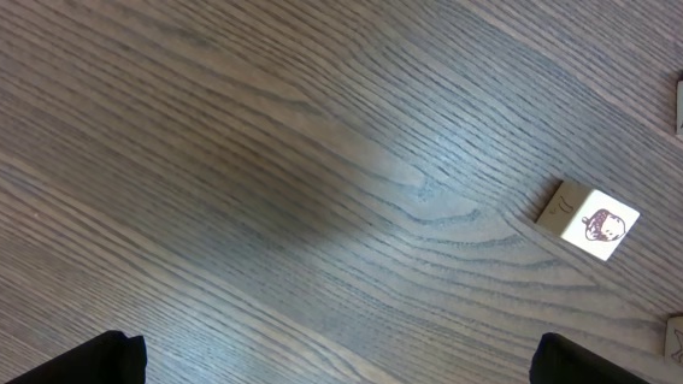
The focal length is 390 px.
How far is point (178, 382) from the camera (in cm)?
26.7
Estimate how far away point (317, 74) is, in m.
0.219
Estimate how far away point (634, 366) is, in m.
0.261
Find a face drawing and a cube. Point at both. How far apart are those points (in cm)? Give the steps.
Face drawing: pixel (606, 229), depth ≈ 20.7 cm
Cube: pixel (584, 216), depth ≈ 20.6 cm
Difference in the image plane ≈ 1.4 cm
Depth difference = 20.7 - 20.6 = 0.1 cm
Straight-line distance = √(difference in the image plane² + depth difference²) = √(1.4² + 0.1²) = 1.4 cm
